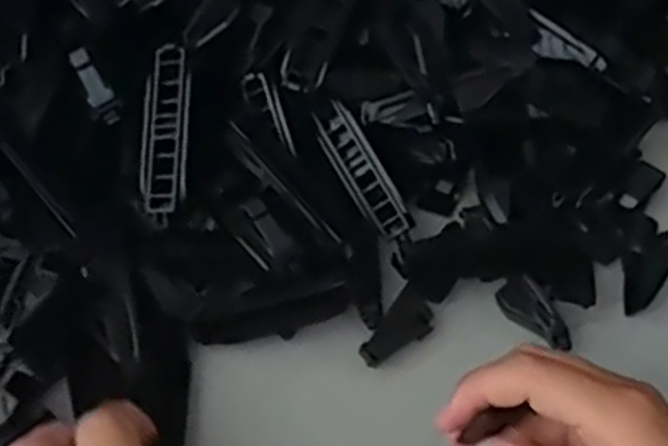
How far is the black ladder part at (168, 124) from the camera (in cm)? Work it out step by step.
Edges: (169, 43), (160, 226)
Actual span ≈ 7.8 cm
Span in the image = √((169 − 160)² + (226 − 43)²) = 183 px
Focal length ≈ 900 px
Depth = focal length × actual span ÷ span in the image = 900 × 7.8 ÷ 183 = 38.4 cm
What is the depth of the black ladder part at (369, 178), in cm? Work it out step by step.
Edges: (320, 103), (401, 240)
Actual span ≈ 7.1 cm
Span in the image = √((401 − 320)² + (240 − 103)²) = 159 px
Depth = focal length × actual span ÷ span in the image = 900 × 7.1 ÷ 159 = 40.2 cm
